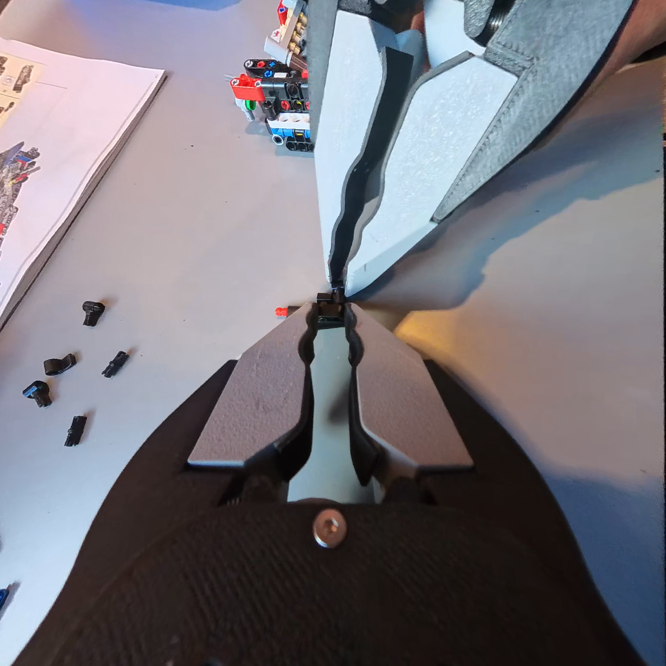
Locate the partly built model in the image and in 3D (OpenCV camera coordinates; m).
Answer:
(284, 108), at (-0.029, -0.138, 0.171)

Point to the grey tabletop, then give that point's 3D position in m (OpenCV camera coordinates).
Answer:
[202, 230], at (-0.086, -0.067, 0.184)

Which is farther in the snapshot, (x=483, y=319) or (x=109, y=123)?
(x=109, y=123)

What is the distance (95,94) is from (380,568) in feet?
1.194

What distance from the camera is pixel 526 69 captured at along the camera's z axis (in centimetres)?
6.9

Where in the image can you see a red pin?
[281, 311]

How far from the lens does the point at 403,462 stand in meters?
0.065

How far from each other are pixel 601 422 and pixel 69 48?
491 millimetres

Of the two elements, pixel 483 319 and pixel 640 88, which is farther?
pixel 640 88

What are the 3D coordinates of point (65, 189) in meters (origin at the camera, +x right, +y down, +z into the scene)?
(-0.196, -0.106, 0.205)

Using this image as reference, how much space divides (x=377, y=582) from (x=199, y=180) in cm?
23.3

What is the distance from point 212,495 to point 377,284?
12.7cm

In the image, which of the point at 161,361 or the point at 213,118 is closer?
the point at 161,361

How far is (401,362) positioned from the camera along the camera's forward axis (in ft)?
0.308

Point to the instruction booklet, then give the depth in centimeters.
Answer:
(72,137), 22.1 centimeters

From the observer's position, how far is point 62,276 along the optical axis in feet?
0.627

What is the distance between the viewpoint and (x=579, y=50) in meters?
0.063

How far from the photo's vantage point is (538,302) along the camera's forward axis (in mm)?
143

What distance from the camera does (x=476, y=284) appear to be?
0.492 ft

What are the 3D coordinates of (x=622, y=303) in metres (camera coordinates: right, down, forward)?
(0.142, -0.014, 0.137)

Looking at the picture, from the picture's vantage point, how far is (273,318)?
0.531 ft
